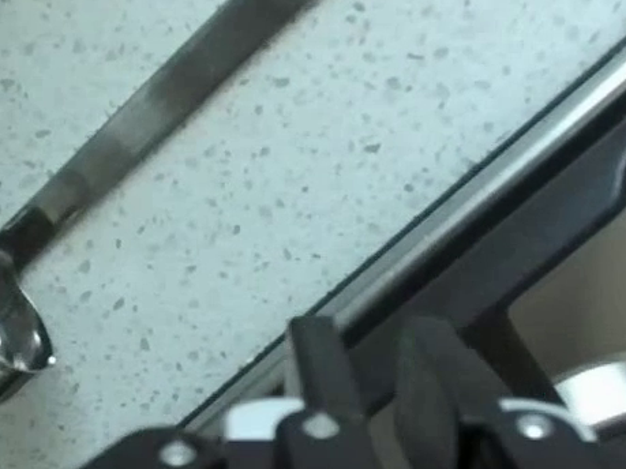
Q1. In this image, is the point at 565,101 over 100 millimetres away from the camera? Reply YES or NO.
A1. YES.

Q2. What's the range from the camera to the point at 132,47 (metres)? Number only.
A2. 0.286

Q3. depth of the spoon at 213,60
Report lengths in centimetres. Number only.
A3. 28.8

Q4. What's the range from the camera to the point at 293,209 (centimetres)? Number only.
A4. 30.5

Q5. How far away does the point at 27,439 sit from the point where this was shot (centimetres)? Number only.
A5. 32.0

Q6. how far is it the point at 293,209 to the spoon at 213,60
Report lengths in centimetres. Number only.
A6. 5.1

